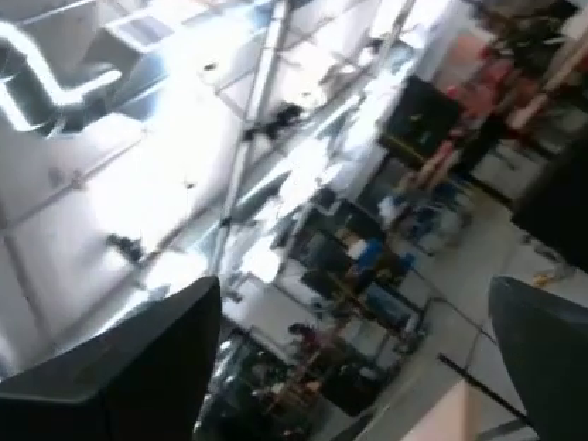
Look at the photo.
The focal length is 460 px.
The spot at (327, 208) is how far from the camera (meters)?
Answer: About 5.234 meters
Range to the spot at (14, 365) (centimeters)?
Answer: About 383.3 centimeters
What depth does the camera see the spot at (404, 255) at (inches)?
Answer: About 220.5 inches
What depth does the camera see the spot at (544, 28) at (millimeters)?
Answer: About 2638 millimeters
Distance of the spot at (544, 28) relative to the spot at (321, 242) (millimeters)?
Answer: About 2944 millimeters
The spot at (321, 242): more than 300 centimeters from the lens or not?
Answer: Yes
